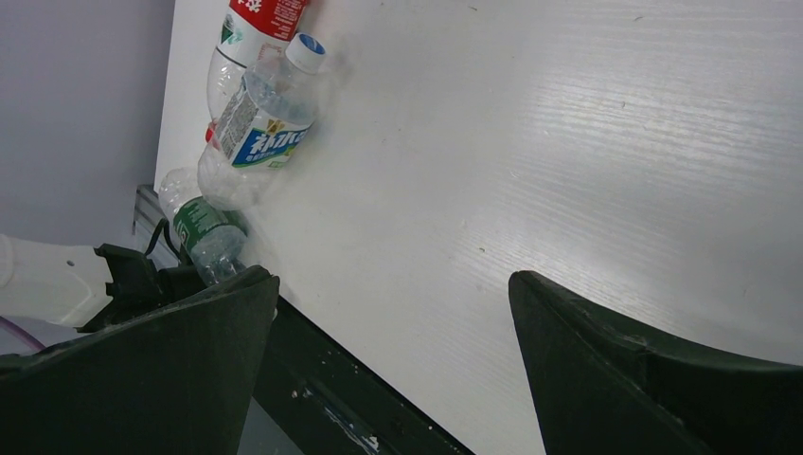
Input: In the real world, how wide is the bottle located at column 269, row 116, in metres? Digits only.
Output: 0.070
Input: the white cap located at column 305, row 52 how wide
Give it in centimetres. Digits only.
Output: 2.8
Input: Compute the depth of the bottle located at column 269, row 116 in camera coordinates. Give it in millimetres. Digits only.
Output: 352
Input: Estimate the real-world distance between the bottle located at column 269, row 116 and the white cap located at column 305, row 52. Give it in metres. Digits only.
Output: 0.061
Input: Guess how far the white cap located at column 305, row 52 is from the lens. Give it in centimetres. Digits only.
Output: 33.7
